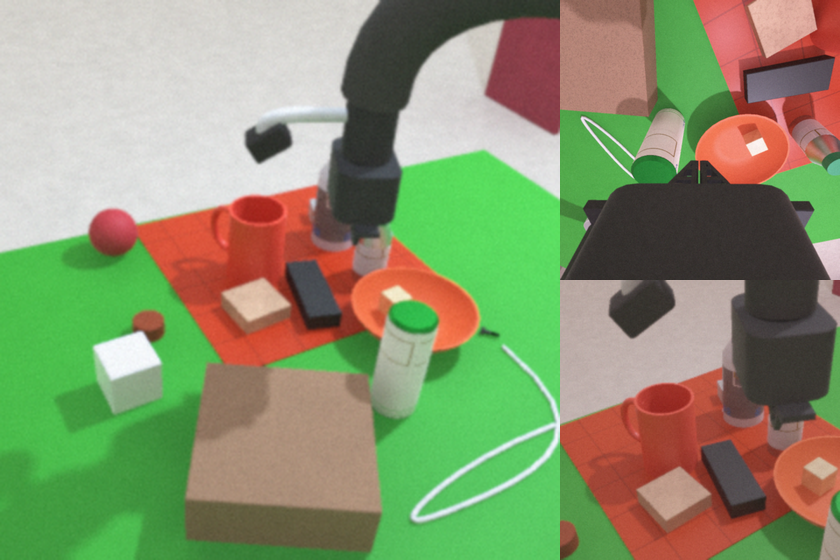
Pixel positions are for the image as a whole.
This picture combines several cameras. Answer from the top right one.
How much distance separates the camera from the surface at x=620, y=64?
Depth: 20.7 centimetres.
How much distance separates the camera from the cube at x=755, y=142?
Depth: 29.7 centimetres.
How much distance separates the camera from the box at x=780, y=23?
Depth: 21.7 centimetres.
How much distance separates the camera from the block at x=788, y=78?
Depth: 25.1 centimetres.
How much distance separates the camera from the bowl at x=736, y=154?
Depth: 35.1 centimetres.
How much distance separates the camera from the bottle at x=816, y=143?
Depth: 25.2 centimetres.
